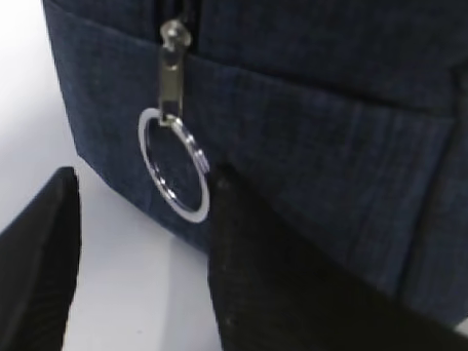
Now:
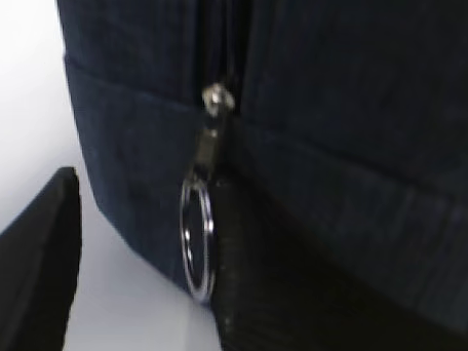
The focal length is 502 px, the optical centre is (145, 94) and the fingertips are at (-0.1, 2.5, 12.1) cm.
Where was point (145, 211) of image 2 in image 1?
[119, 150]
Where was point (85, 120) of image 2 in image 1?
[60, 52]
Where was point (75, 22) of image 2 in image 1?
out of view
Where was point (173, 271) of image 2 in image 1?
[150, 205]
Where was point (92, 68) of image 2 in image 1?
[64, 1]
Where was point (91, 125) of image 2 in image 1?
[66, 58]
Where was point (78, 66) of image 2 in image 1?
out of view
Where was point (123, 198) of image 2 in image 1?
[99, 138]
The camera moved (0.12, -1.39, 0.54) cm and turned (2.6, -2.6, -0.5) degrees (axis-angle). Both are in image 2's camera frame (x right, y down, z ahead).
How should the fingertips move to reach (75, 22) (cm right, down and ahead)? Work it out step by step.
In image 1: out of view, so can't triangulate
Estimated depth ~ 11.7 cm
Right of the camera = (x - centre x) * depth / focal length = (75 - 145) * 11.7 / 502 = -1.6 cm
Down from the camera = (y - centre y) * depth / focal length = (22 - 94) * 11.7 / 502 = -1.7 cm
From the fingertips = (right, down, depth) - fingertips = (-1.6, -1.7, 11.7) - (-0.1, 2.5, 12.1) = (-1.5, -4.2, -0.4) cm
If I closed now, would that point be between the fingertips? no
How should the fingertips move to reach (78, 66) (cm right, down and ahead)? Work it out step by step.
In image 1: out of view, so can't triangulate
Estimated depth ~ 12.5 cm
Right of the camera = (x - centre x) * depth / focal length = (78 - 145) * 12.5 / 502 = -1.7 cm
Down from the camera = (y - centre y) * depth / focal length = (66 - 94) * 12.5 / 502 = -0.7 cm
From the fingertips = (right, down, depth) - fingertips = (-1.7, -0.7, 12.5) - (-0.1, 2.5, 12.1) = (-1.6, -3.2, 0.4) cm
If I closed now, would that point be between the fingertips? no
